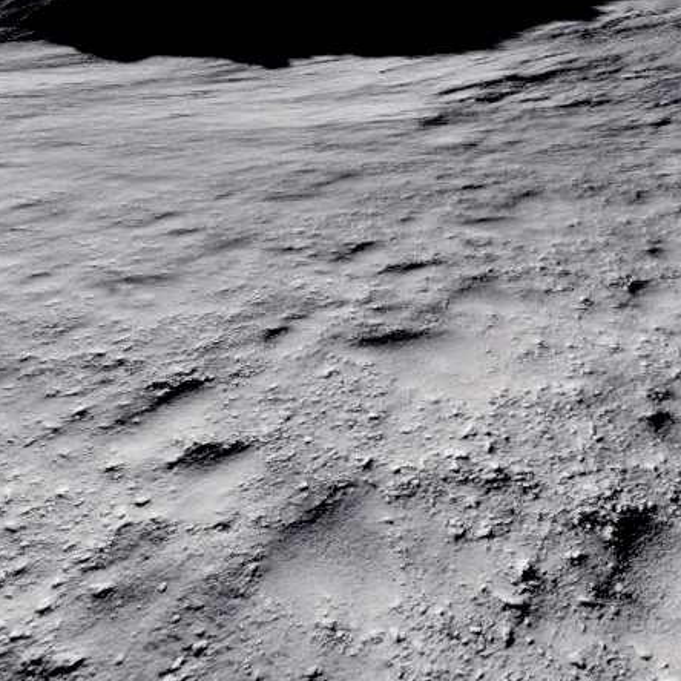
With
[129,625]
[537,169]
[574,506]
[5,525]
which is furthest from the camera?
[537,169]

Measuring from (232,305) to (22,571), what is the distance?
12.4ft

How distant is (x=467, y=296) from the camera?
6.47m

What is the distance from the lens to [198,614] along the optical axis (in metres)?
3.08

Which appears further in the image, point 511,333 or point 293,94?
point 293,94

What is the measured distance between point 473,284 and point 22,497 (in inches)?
215

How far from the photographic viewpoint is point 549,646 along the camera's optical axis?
2.75 metres

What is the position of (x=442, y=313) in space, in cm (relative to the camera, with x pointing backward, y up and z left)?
(-612, 34, -131)

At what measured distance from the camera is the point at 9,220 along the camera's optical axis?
10031 millimetres

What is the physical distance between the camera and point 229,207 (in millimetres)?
9997

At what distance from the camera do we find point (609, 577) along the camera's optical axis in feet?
10.0

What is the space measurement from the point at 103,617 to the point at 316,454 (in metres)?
1.77

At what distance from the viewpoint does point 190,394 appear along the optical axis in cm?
497

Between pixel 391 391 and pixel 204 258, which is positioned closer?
pixel 391 391

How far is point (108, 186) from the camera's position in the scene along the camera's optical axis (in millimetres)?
11701

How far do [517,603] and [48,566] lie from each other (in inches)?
121

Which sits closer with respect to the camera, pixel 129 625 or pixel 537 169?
pixel 129 625

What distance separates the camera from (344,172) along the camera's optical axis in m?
11.7

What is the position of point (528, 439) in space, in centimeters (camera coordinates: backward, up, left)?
(-411, -86, -164)

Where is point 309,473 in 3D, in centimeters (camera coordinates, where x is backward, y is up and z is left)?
(-397, -107, 24)

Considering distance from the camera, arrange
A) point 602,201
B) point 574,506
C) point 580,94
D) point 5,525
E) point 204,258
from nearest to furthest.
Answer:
point 574,506 → point 5,525 → point 204,258 → point 602,201 → point 580,94

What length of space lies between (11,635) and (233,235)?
6715mm

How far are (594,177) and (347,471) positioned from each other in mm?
9547
